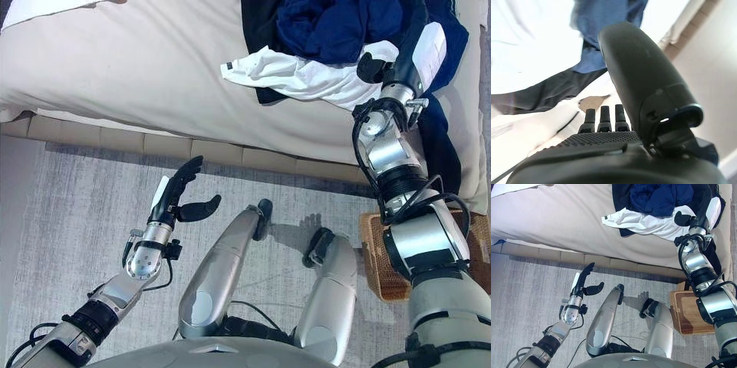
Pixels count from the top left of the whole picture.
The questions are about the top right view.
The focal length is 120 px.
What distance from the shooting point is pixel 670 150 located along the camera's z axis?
52 mm

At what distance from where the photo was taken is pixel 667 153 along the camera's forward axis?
0.053 metres
